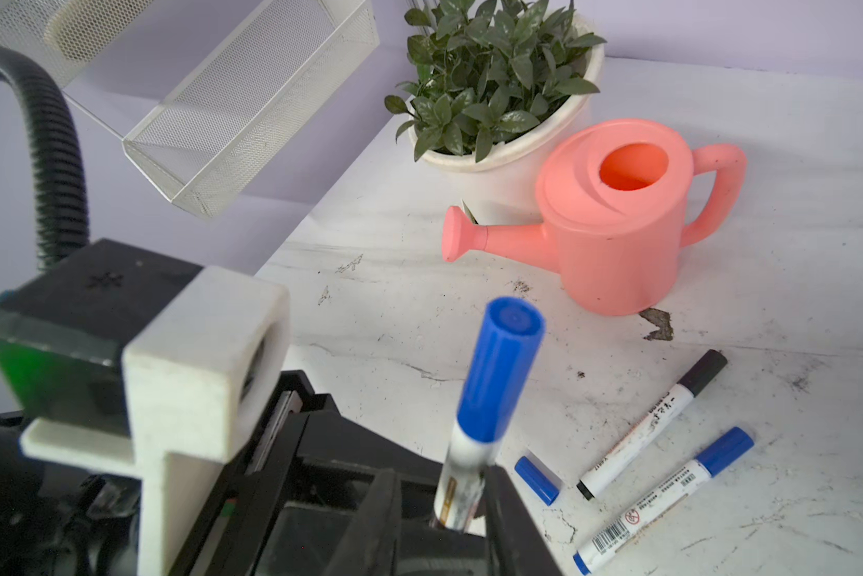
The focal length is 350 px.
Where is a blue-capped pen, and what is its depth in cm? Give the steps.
Position in the image: (668, 491)
Edge pixels: (577, 567), (746, 433)
Size in pixels = sqrt((746 - 577)^2 + (567 - 433)^2) = 216 px
True size ≈ 13.8 cm
Depth = focal length * true size / size in pixels = 350 * 13.8 / 216 = 22.4 cm
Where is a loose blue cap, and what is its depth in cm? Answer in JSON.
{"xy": [538, 480], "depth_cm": 26.7}
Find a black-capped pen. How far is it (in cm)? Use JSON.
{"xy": [651, 426], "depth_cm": 24.9}
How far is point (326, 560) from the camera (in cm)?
10.2
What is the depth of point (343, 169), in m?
0.660
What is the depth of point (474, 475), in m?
0.094
